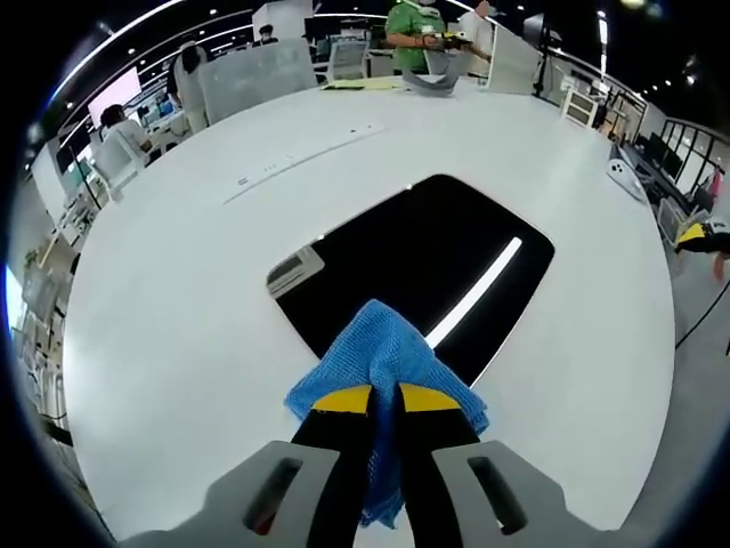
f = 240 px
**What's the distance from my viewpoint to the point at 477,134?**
approximately 37.1 cm

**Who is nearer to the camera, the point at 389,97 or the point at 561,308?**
the point at 561,308

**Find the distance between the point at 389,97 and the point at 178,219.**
approximately 58.0 cm

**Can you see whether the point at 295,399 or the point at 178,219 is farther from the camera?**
the point at 178,219

